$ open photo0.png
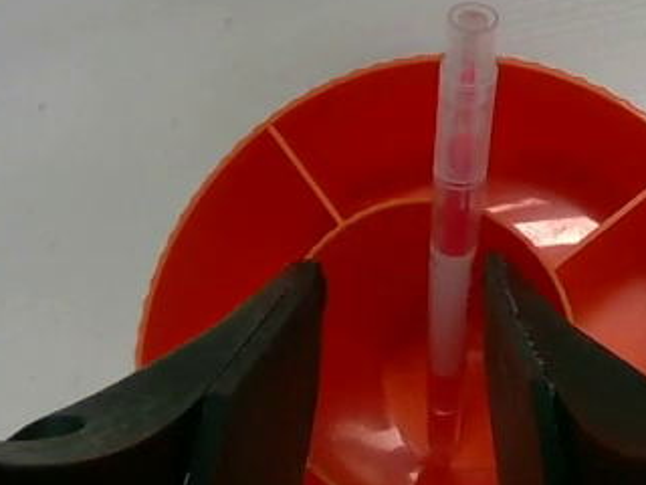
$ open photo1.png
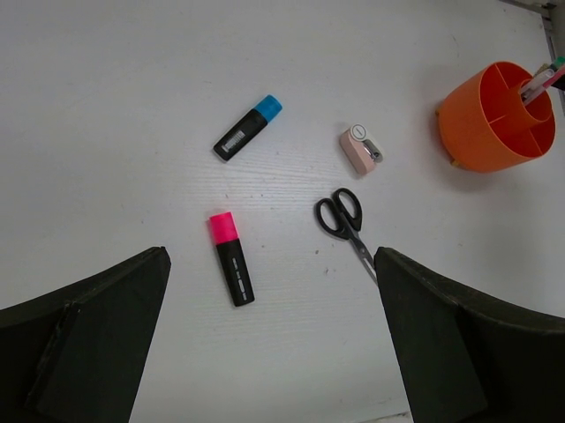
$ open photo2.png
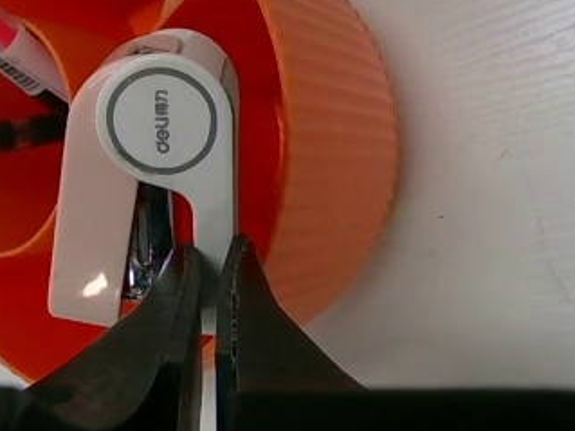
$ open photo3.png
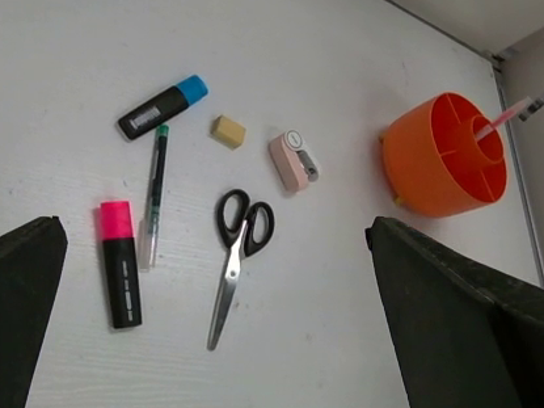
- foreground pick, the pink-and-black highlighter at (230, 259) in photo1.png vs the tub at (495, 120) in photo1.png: the pink-and-black highlighter
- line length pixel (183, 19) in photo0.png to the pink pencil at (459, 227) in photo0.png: 0.226m
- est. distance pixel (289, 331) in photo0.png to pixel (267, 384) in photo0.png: 0.016m
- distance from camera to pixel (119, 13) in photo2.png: 0.262m
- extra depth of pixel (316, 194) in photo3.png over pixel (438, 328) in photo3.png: 0.488m
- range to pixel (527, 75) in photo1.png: 0.502m
